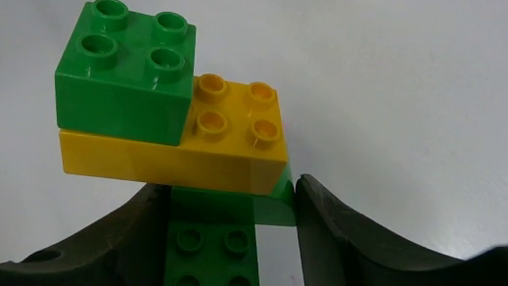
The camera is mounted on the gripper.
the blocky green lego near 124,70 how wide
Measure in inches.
1.2in.
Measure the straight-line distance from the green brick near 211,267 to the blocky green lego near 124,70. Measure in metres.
0.071m.
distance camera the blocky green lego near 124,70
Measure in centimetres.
9.4cm.
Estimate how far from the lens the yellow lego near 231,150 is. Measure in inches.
4.4in.
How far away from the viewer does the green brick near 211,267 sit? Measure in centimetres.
12.6cm.
